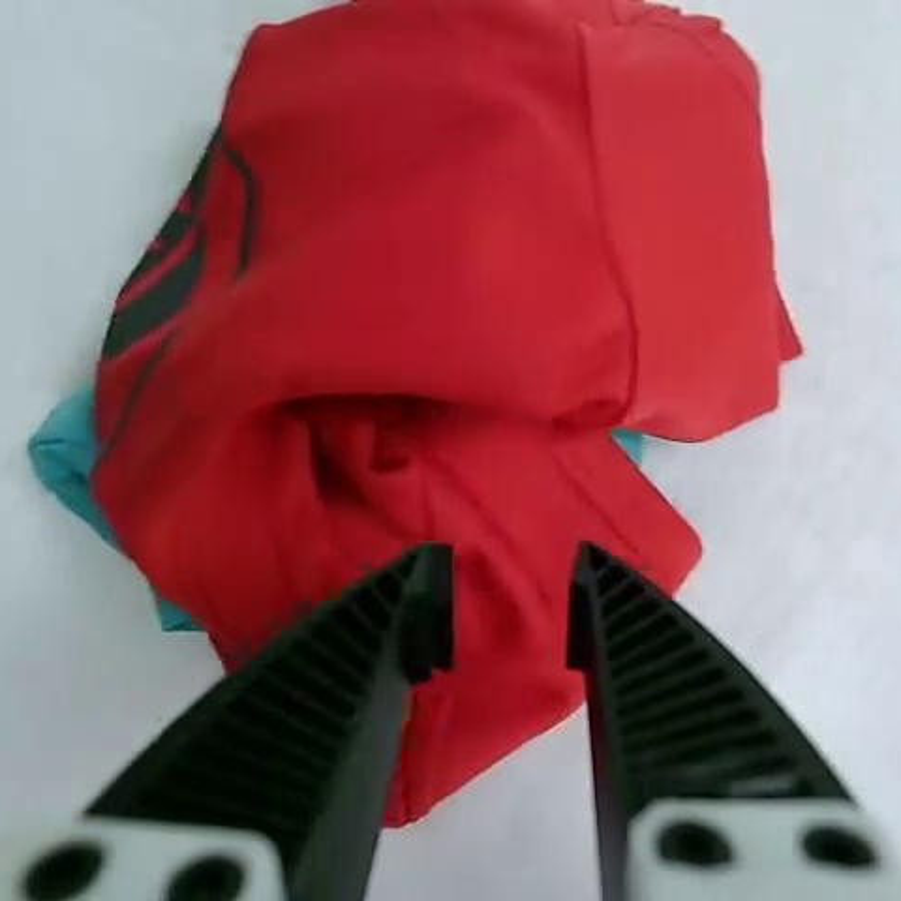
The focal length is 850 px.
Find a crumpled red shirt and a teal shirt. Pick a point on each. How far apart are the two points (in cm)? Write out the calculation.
Crumpled red shirt: pixel (455, 318), depth ~ 17.1 cm
Teal shirt: pixel (59, 451), depth ~ 23.8 cm
Gap across the image ~ 11.7 cm
Depth gap = 23.8 - 17.1 = 6.7 cm
Distance = sqrt(gap across the image**2 + depth gap**2) = sqrt(11.7**2 + 6.7**2) = 13.5 cm
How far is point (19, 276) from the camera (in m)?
0.284
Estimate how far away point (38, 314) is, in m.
0.281
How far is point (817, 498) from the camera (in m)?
0.234
